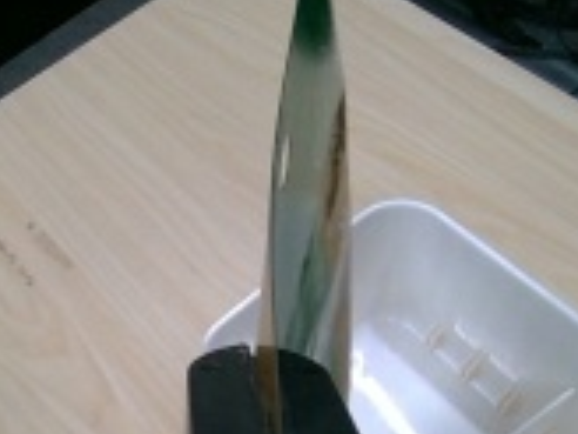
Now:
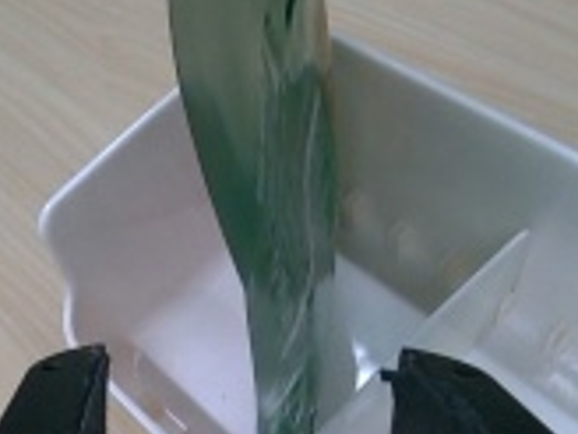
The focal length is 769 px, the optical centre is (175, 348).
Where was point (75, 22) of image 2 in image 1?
[197, 127]
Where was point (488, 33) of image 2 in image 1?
[550, 194]
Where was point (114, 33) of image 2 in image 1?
[231, 143]
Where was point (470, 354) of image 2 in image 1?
out of view
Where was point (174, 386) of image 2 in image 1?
out of view
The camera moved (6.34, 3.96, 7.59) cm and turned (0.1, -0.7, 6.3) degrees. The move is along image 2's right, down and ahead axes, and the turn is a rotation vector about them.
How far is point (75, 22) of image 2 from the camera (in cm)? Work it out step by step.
In image 1: (197, 127)
Lens distortion: small
Without the rotation = (197, 127) rotated by (-0.1, 0.7, -6.3) degrees = (182, 127)
Shift in x = 182 - 75 = 107 px
Pixels from centre = 182 - 175 = 7 px
Depth = (focal length × move right - pixels from centre × move ahead) / shift = (769 × 6.34 - 7 × 7.59) / 107 = (4875.46 - 53.13) / 107 = 4822.33 / 107 = 45.1 cm
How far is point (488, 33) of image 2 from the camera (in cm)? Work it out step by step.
In image 1: (550, 194)
Lens distortion: small
Without the rotation = (550, 194) rotated by (-0.1, 0.7, -6.3) degrees = (542, 154)
Shift in y = 154 - 33 = 121 px
Pixels from centre = 154 - 348 = -194 px
Depth = (focal length × move down - pixels from centre × move ahead) / shift = (769 × 3.96 - (-194) × 7.59) / 121 = (3045.24 - (-1472.46)) / 121 = 4517.7 / 121 = 37.3 cm
